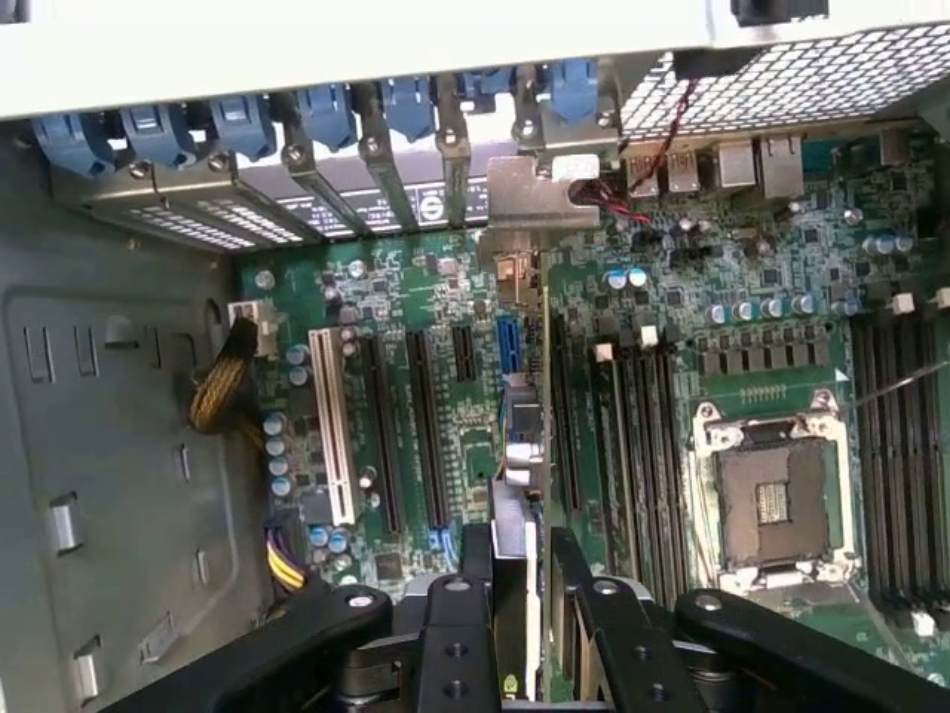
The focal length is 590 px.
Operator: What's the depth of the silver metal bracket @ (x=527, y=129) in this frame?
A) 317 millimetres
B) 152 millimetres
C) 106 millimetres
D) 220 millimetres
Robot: B
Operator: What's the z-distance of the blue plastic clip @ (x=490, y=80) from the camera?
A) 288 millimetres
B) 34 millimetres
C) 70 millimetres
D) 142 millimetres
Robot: D
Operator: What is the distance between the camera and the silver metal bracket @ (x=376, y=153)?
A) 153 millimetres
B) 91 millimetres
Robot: A
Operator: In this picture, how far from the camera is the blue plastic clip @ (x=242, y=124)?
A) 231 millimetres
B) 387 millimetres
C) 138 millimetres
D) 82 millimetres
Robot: C
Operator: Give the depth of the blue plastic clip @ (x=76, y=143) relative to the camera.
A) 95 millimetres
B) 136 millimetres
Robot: B
